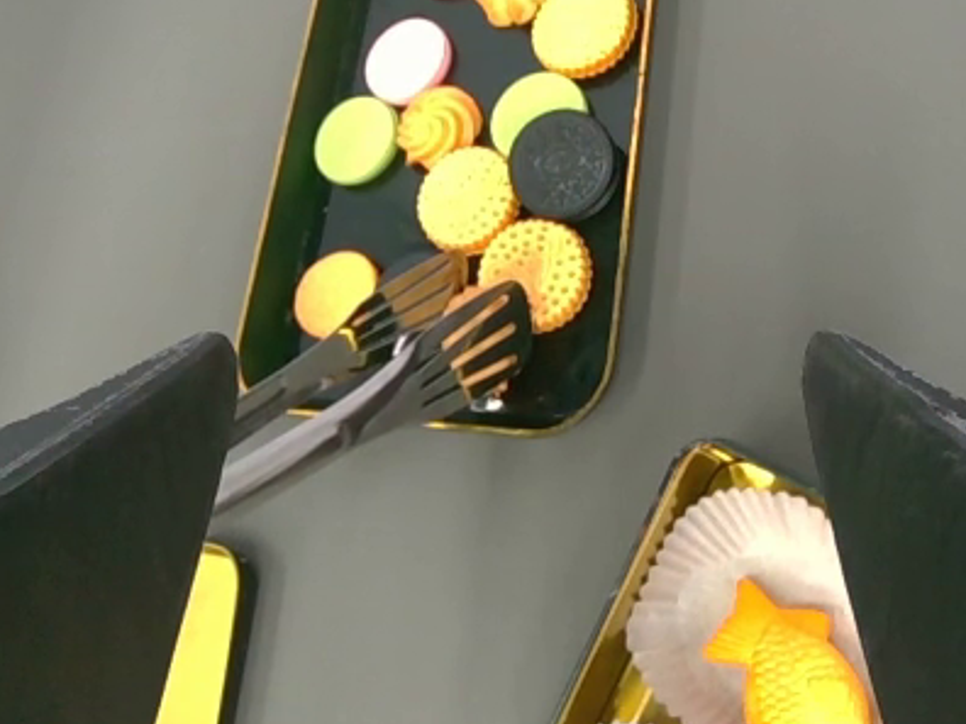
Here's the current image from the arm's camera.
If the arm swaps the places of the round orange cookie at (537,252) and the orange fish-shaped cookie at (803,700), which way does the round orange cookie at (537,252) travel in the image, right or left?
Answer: right
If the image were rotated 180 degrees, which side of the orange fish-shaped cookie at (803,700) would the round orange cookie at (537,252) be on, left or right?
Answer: right
